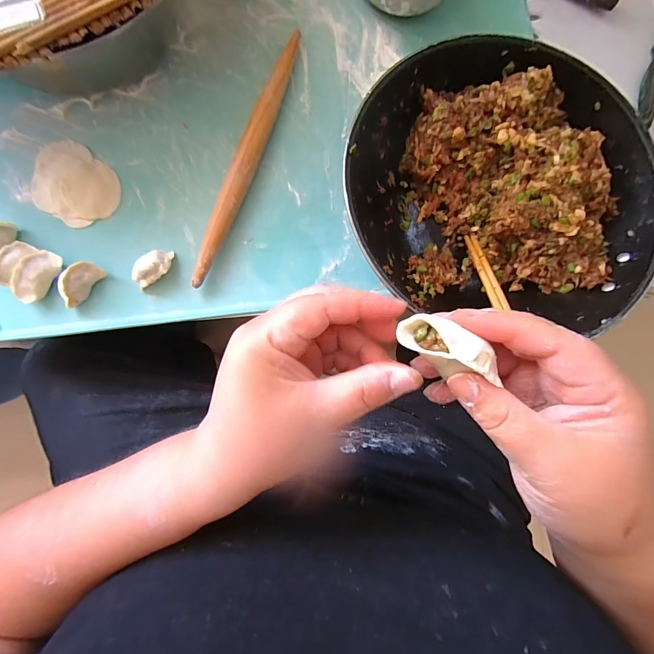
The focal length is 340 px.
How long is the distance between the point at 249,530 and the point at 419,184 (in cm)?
38.4

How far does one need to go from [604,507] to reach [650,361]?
2155 mm

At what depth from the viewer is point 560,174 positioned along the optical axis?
33.5 cm

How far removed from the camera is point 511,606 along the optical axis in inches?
5.98

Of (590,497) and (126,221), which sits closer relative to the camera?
(590,497)

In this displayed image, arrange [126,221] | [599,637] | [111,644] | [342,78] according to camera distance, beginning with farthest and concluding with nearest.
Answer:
[342,78] → [126,221] → [599,637] → [111,644]

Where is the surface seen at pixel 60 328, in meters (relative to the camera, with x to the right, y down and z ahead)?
(-0.289, 0.002, 0.368)

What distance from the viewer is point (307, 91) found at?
16.35 inches

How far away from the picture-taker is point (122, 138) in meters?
0.390

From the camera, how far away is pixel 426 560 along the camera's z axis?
0.553 ft

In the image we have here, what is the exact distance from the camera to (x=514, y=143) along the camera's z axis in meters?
0.343

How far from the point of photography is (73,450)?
37.8 centimetres

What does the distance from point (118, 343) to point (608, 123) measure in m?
0.599

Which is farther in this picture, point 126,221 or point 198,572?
point 126,221

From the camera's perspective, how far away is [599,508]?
5.37 inches

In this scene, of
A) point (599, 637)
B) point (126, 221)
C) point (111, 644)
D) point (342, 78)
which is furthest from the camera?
point (342, 78)

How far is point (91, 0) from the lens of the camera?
282mm

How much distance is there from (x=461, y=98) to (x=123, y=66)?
14.85 inches

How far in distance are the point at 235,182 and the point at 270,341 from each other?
282mm

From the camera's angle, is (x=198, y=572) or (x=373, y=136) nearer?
(x=198, y=572)

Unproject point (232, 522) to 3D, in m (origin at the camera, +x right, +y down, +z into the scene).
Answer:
(-0.051, 0.104, 0.181)

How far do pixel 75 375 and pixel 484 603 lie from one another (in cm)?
45.8

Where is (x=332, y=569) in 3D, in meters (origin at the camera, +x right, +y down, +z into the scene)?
(0.002, 0.114, 0.159)
